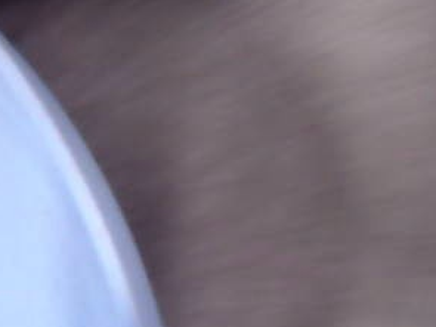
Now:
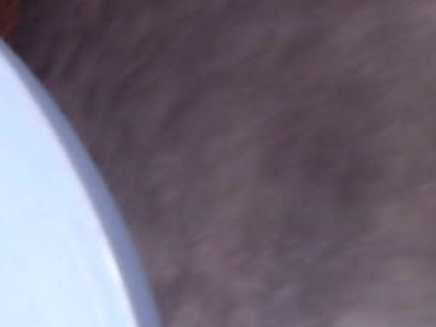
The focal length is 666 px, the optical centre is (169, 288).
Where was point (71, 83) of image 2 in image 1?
out of view
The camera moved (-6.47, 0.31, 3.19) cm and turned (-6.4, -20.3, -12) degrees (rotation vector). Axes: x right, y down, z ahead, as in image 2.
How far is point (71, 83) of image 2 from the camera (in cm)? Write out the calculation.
Match in image 1: out of view, so can't triangulate
Depth ≈ 26.3 cm
